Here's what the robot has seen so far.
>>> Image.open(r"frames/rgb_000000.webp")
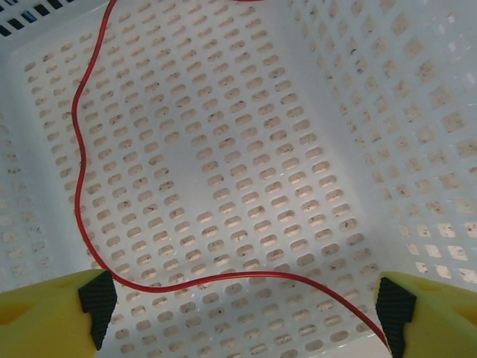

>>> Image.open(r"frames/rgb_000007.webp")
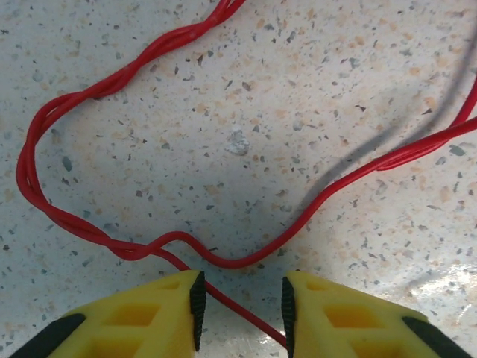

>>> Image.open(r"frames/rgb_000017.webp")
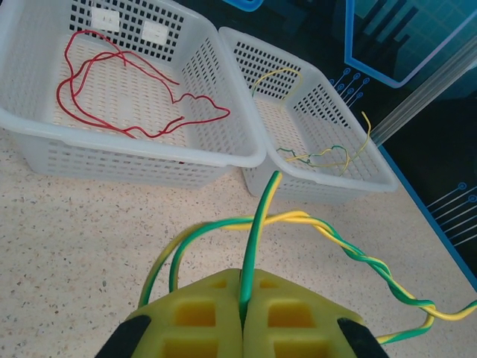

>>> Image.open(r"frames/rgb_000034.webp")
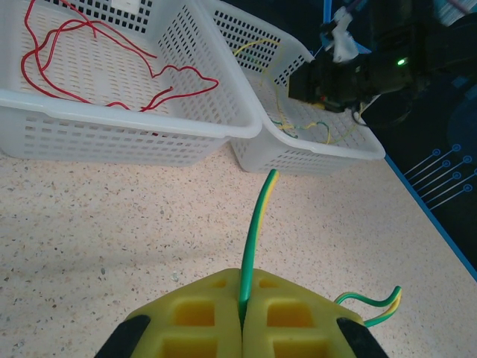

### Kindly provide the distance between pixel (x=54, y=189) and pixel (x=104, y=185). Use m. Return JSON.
{"result_m": 0.04}

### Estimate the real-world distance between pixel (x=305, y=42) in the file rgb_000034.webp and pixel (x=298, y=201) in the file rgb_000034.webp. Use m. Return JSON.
{"result_m": 0.41}

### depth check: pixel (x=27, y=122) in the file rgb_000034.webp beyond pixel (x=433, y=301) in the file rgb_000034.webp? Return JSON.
{"result": false}

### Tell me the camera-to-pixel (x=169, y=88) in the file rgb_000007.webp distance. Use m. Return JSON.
{"result_m": 0.10}

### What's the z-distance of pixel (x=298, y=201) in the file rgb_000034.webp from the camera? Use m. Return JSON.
{"result_m": 0.45}

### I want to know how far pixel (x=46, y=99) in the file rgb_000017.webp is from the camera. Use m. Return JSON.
{"result_m": 0.35}

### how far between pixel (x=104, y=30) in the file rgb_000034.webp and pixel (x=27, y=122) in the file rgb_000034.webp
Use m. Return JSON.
{"result_m": 0.30}

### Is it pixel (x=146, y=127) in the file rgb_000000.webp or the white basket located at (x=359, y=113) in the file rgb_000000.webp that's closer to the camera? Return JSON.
{"result": "white basket located at (x=359, y=113) in the file rgb_000000.webp"}

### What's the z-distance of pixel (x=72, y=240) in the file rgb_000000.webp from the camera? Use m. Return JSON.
{"result_m": 0.19}

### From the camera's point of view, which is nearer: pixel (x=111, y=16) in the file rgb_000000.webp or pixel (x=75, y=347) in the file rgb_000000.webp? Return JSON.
{"result": "pixel (x=75, y=347) in the file rgb_000000.webp"}

